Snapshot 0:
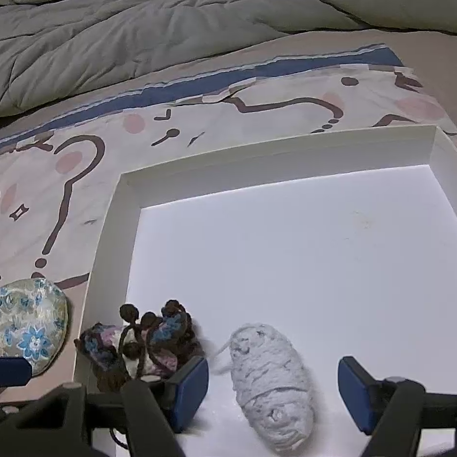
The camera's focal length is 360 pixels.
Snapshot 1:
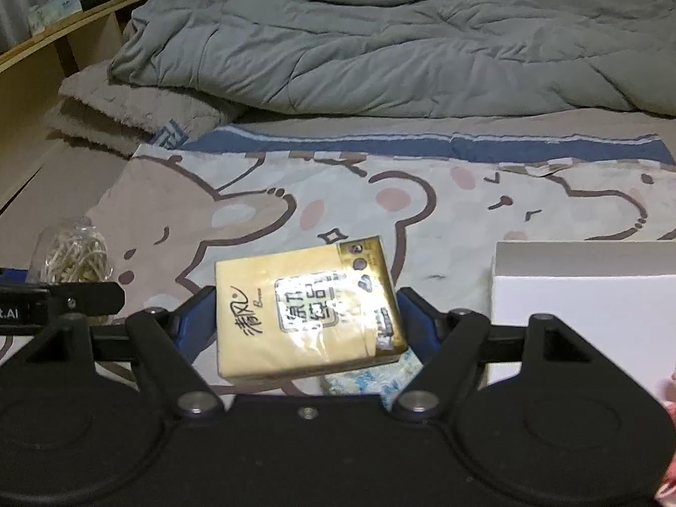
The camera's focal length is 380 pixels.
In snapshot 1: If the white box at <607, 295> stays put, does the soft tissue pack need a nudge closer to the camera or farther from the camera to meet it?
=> Farther.
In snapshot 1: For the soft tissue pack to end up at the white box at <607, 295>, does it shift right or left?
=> Right.
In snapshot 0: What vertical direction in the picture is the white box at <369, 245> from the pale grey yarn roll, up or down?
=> Up.
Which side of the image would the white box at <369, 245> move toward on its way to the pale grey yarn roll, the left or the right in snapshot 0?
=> Left.
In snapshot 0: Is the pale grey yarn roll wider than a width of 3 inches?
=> Nope.
